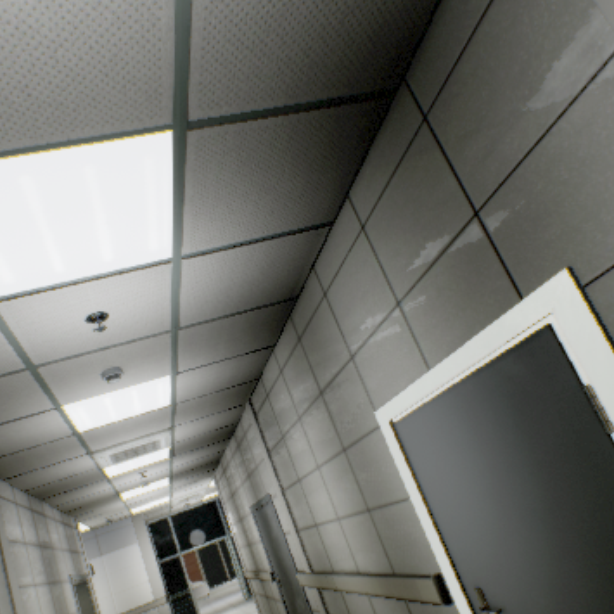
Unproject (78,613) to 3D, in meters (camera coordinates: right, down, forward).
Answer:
(-3.53, 4.73, 7.88)

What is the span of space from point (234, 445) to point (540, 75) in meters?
7.70

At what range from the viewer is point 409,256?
282 cm

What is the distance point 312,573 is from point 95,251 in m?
4.72

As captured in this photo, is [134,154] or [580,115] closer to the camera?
[580,115]

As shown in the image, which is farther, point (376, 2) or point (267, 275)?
point (267, 275)

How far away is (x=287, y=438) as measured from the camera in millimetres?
5677

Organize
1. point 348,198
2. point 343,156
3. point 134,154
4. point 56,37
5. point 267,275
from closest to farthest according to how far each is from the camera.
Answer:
point 56,37
point 134,154
point 343,156
point 348,198
point 267,275

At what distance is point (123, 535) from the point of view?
44.1ft

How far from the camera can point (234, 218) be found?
2973 mm

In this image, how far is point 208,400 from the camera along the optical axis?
6084mm

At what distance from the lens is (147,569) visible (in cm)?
1320

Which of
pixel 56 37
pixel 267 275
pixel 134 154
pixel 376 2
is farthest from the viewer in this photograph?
pixel 267 275

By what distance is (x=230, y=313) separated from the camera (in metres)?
4.14

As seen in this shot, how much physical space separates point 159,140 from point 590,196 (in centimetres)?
156

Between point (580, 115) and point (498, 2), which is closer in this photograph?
point (580, 115)

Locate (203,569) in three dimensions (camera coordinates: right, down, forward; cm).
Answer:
(-561, 1417, 2810)

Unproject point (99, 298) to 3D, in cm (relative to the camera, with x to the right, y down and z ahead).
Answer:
(-121, -4, 315)

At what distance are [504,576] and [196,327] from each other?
8.46 feet

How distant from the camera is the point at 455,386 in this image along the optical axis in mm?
2674

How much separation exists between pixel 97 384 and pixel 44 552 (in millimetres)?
4048

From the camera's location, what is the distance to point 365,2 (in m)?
2.08

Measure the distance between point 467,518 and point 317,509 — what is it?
2766 millimetres
